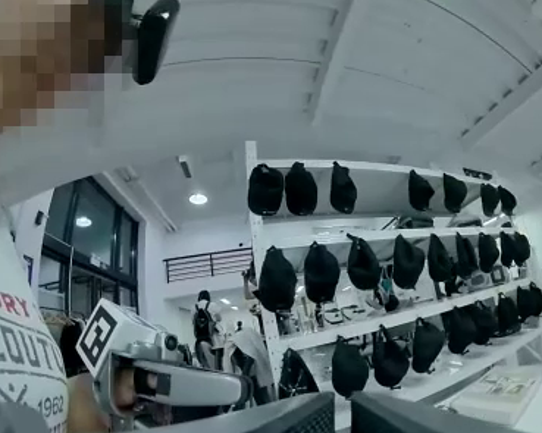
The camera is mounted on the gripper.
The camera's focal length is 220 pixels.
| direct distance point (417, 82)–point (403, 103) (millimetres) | 253 |
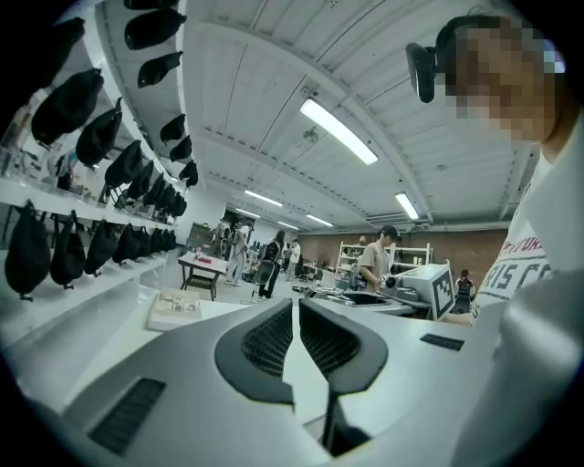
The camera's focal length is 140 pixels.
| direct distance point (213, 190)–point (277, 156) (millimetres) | 3234 |
